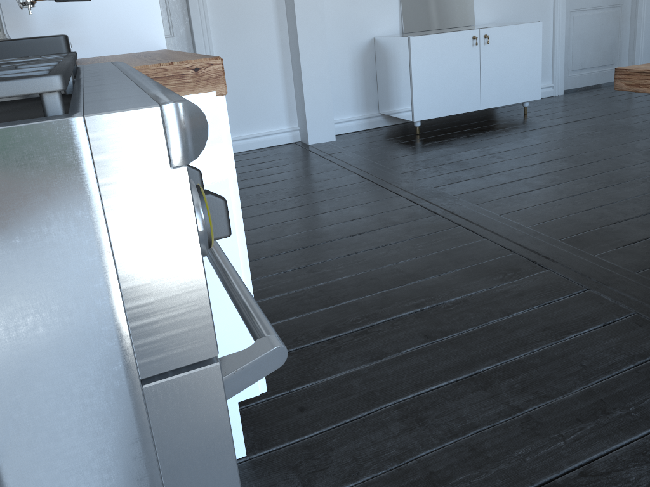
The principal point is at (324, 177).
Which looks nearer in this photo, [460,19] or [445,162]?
[445,162]

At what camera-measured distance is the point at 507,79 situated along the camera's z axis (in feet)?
14.4

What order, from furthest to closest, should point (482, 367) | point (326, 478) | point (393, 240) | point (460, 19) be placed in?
point (460, 19) → point (393, 240) → point (482, 367) → point (326, 478)

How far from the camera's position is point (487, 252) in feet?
7.10

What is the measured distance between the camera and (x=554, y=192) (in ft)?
8.99

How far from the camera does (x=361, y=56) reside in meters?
4.46

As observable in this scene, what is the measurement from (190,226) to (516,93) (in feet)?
14.6

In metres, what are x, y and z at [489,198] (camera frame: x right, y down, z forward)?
(0.81, 0.11, 2.74)

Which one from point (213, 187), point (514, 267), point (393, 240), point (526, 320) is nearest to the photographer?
point (213, 187)

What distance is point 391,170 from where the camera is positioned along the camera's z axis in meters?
3.38

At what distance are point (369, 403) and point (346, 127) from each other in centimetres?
328

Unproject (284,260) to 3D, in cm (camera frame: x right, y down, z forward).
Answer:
(-17, 34, 226)

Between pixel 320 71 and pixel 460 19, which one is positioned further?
pixel 460 19

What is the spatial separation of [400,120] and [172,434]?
4.43 meters

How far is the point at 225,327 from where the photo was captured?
1167mm

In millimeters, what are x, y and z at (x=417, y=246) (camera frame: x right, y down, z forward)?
(375, 285, 2268)

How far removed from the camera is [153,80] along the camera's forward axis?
1.73 ft

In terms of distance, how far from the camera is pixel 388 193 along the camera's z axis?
9.74 ft

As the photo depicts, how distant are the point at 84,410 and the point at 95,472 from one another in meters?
0.05

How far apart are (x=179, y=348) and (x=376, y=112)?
433 cm

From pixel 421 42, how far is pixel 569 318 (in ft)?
8.92

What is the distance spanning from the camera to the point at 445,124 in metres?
4.52

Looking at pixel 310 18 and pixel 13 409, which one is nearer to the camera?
pixel 13 409
